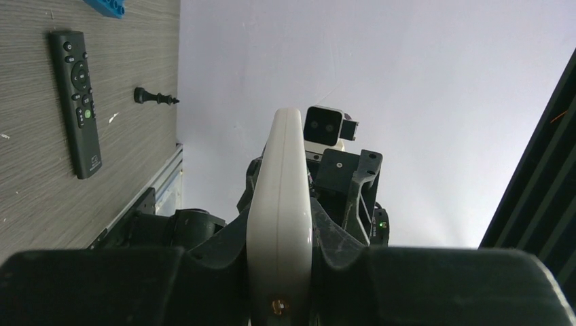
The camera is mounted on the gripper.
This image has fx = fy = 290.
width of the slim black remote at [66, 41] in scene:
3.2 cm
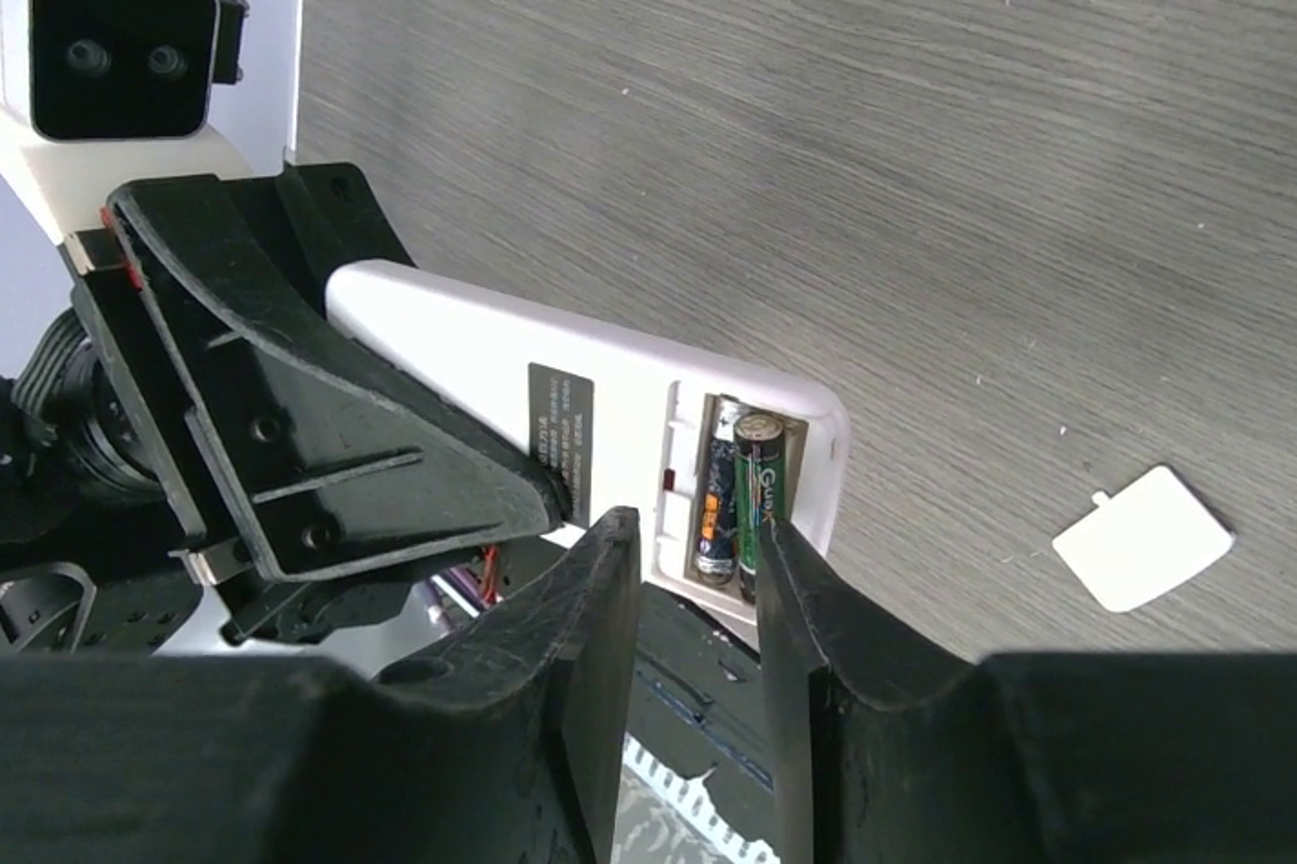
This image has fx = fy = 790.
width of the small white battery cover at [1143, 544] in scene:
4.9 cm
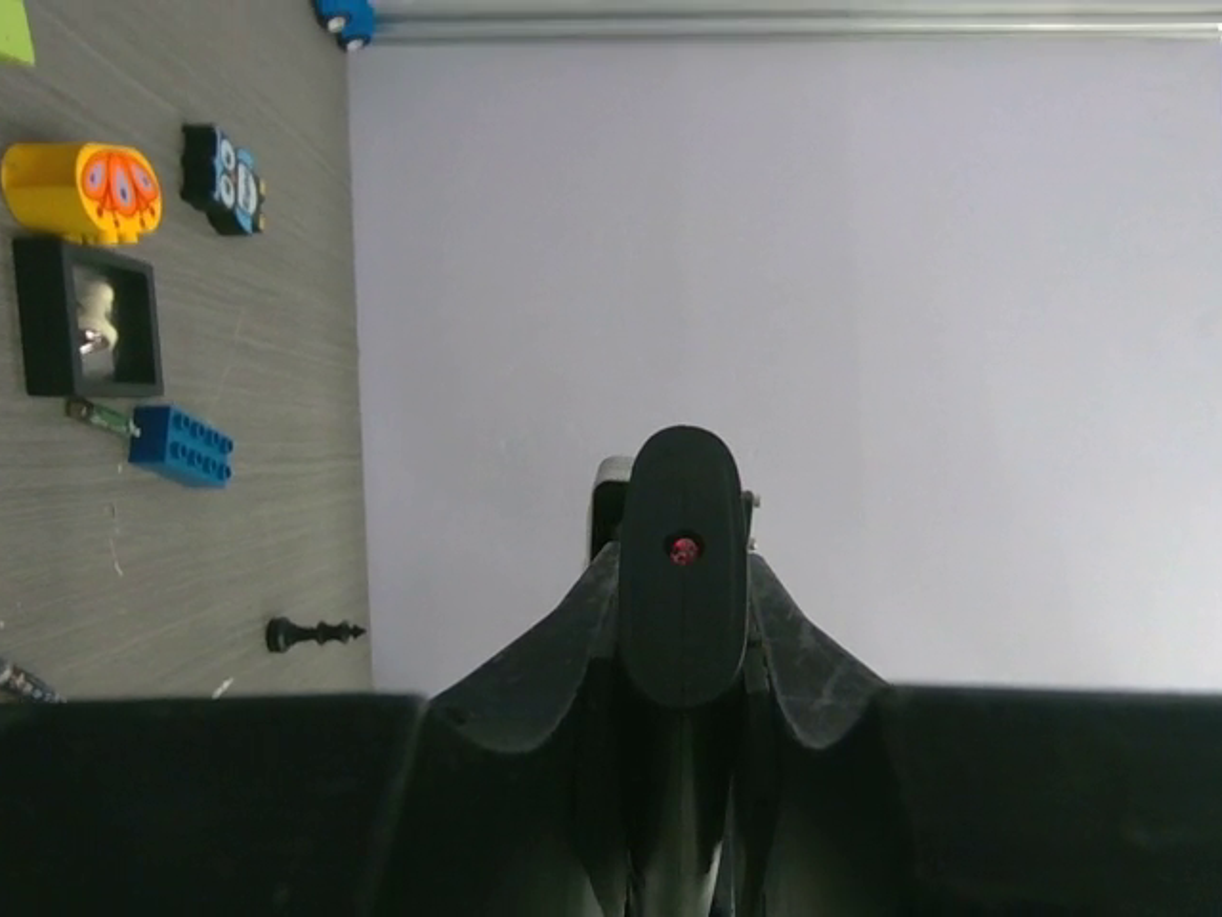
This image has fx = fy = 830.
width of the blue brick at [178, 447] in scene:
3.6 cm
